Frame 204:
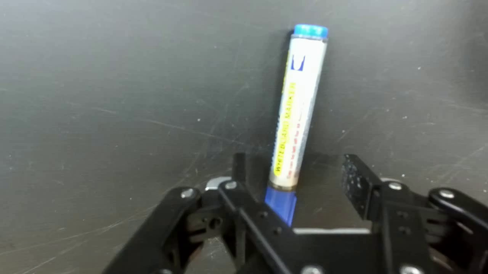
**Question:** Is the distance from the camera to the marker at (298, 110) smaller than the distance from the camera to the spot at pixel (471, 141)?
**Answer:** Yep.

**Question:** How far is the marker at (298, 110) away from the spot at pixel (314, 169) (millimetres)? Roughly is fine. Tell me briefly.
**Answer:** About 56 mm, straight-line.

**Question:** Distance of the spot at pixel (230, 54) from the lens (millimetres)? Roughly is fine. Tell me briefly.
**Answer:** Roughly 158 mm.

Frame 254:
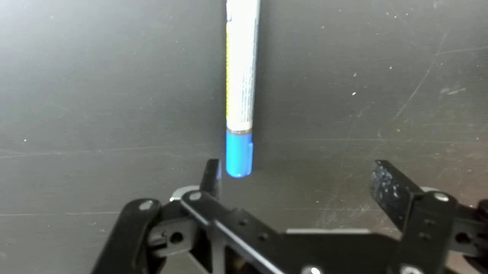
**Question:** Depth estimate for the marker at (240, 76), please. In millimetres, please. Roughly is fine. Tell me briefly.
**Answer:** Approximately 175 mm.

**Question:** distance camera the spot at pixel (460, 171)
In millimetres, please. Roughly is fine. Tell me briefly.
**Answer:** 231 mm, roughly.

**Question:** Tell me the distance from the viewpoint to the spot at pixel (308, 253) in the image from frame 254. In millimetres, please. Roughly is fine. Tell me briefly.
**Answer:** It's about 76 mm away.

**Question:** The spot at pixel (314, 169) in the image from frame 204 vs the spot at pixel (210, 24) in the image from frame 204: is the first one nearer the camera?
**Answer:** Nope.

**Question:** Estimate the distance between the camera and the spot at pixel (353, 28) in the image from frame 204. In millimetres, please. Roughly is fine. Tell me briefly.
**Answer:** Roughly 154 mm from the viewpoint.

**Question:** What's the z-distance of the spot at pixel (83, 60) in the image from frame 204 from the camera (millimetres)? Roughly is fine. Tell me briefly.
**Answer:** Around 158 mm.

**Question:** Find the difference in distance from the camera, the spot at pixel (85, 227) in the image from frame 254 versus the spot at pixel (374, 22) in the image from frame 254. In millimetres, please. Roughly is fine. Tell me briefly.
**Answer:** Around 63 mm deeper.

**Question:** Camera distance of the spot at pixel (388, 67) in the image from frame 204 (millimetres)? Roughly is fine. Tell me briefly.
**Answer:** Somewhere near 162 mm.

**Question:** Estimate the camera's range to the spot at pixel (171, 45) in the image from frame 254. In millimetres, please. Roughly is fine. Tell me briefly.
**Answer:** It's about 178 mm away.

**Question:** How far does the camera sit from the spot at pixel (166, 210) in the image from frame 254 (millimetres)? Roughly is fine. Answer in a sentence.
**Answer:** The camera is 114 mm from the spot at pixel (166, 210) in the image from frame 254.

